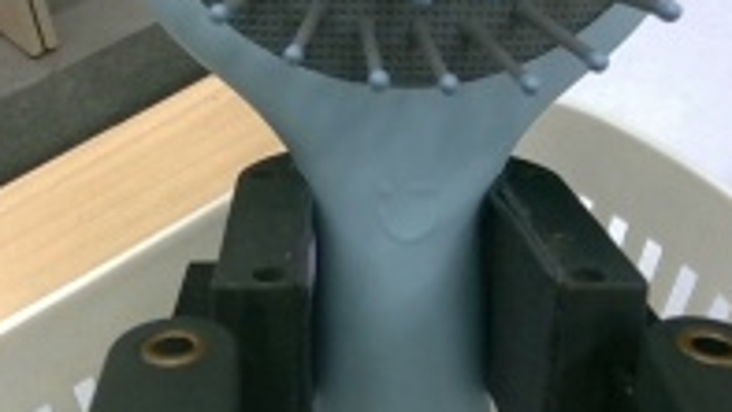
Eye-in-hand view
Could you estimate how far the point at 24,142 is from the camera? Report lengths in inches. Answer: Roughly 55.2 inches
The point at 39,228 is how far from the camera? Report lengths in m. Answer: Roughly 0.316 metres
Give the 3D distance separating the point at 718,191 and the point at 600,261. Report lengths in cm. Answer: Roughly 6.9 centimetres
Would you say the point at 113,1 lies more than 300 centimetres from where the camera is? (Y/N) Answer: N
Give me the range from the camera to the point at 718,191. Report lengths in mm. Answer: Roughly 139 millimetres
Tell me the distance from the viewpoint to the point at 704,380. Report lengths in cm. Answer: Roughly 6.9 centimetres
